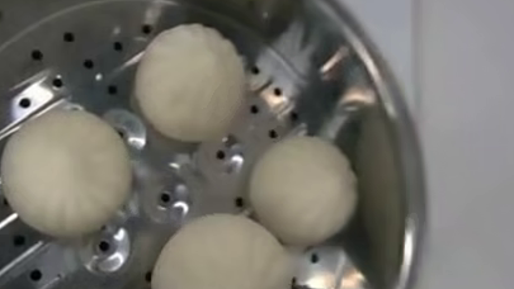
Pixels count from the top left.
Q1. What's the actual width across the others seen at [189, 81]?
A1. 6.9 cm

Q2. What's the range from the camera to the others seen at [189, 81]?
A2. 24.9 cm

